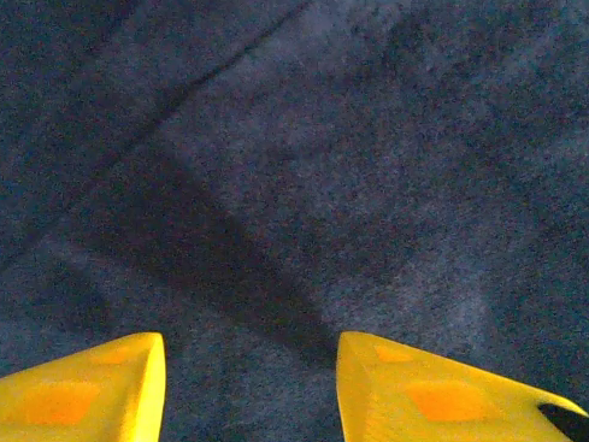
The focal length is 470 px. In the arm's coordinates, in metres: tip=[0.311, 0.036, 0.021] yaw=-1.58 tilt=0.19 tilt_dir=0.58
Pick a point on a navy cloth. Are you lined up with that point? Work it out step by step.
Navy cloth: at (251, 127)
Going straight down, the gripper lands at: (254, 335)
Offset right in the image ≈ 0.000 m
Offset up in the image ≈ 0.044 m
Image right, in the arm's axes = (cos(yaw), sin(yaw)) = (cos(-1.58), sin(-1.58)) = (-0.009, -1.000)
Image up, in the arm's axes = (-sin(yaw), cos(yaw)) = (1.000, -0.009)
Move = offset right * image right + offset up * image up = 0.000 * (-0.009, -1.000) + 0.044 * (1.000, -0.009) = (0.044, 0.000) m
New position = tip + move = (0.311, 0.036) + (0.044, 0.000) = (0.355, 0.036) m
Distance to move = sqrt(0.044^2 + 0.000^2) = 0.044 m
Lined up (within 0.02 m)? 0.044 >= 0.02, so no
